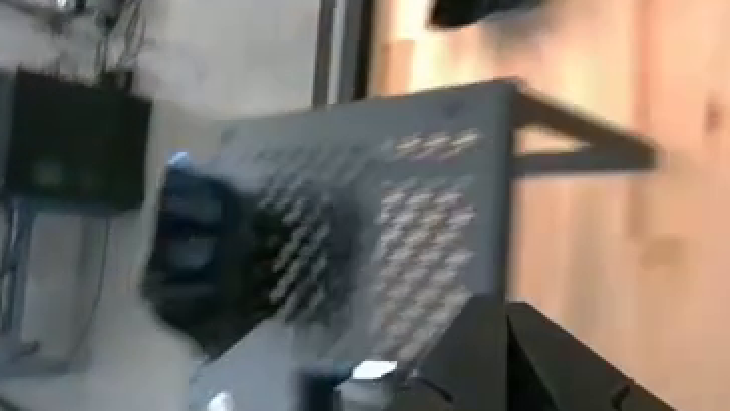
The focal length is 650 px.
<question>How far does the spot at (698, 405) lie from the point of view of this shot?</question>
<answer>32.0 centimeters</answer>
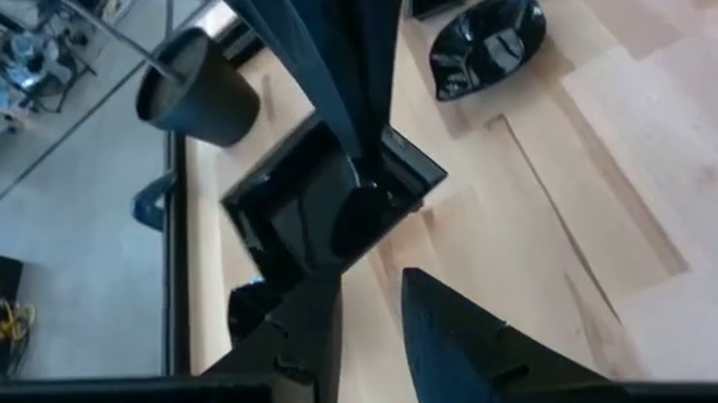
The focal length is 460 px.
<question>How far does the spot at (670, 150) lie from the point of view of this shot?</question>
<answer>28.1 centimeters</answer>
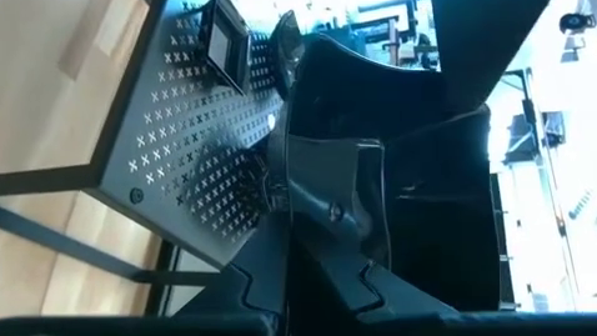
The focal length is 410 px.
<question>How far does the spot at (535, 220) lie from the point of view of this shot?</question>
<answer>384.7 centimeters</answer>
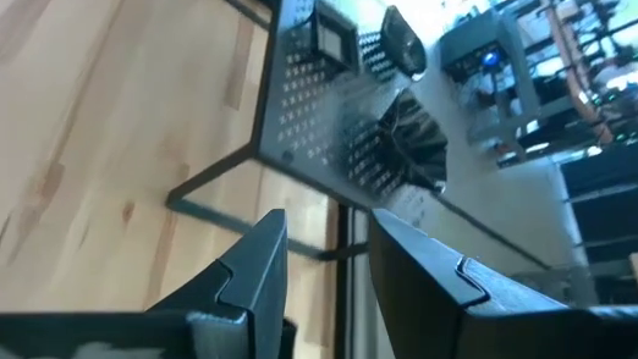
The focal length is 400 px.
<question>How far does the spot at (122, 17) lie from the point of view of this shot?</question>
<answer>40.2 centimeters</answer>
